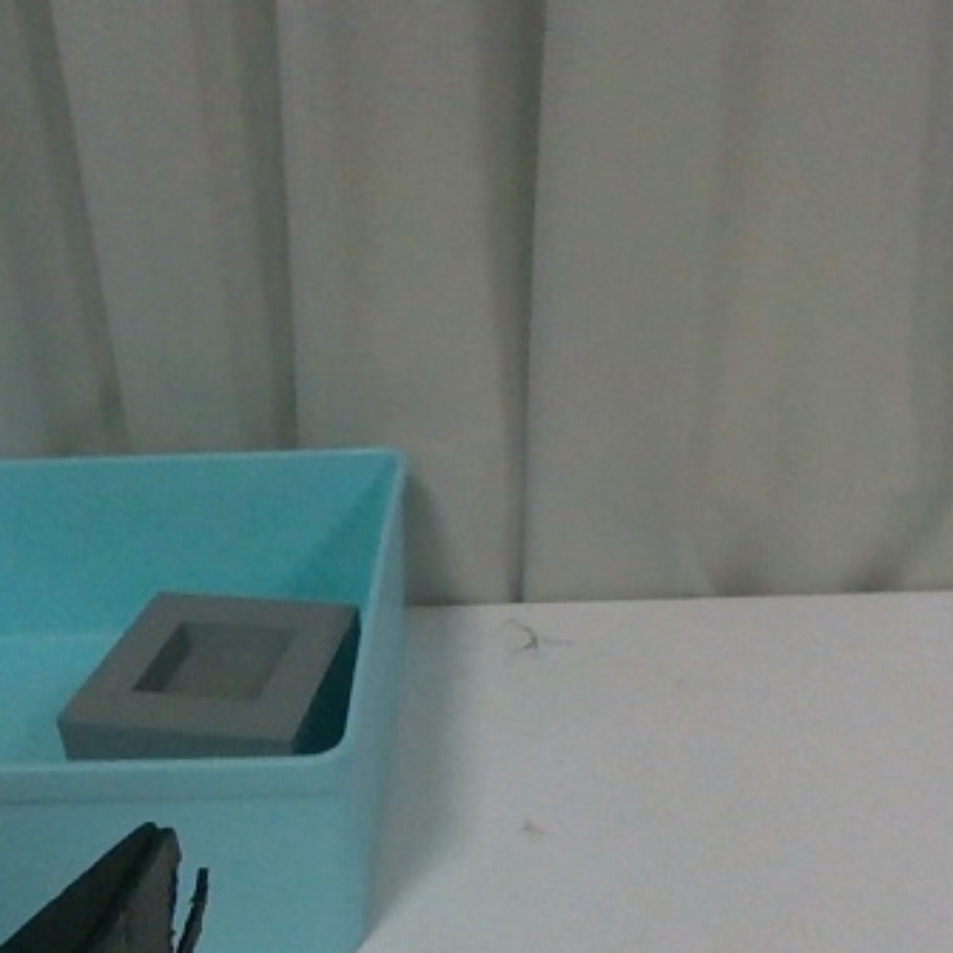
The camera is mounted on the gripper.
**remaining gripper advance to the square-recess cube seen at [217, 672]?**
around 301 millimetres

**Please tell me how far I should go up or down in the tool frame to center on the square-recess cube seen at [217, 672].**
192 millimetres down

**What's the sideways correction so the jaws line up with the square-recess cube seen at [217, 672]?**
123 millimetres left

